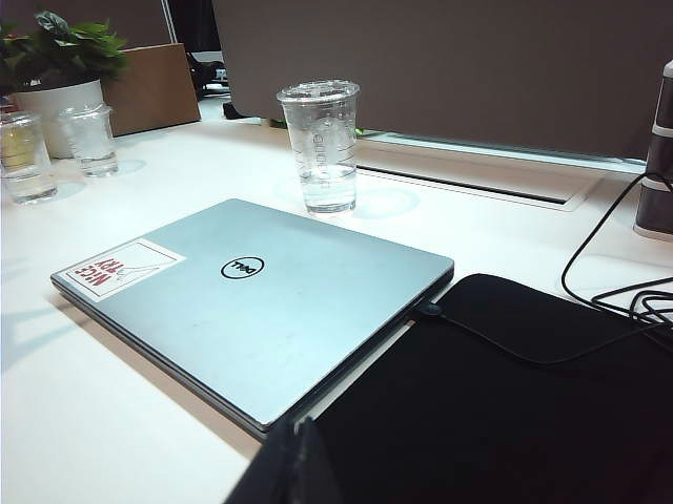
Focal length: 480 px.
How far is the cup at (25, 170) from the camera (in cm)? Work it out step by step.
Actual size ~ 13.1 cm
Endpoints: (12, 112), (33, 202)
Size in the image = sqrt((33 - 12)**2 + (202 - 112)**2) = 92 px
Depth = focal length * actual size / size in the image = 480 * 13.1 / 92 = 68.3 cm
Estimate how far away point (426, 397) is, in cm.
29.8
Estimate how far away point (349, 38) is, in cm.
80.1
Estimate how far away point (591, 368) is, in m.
0.310
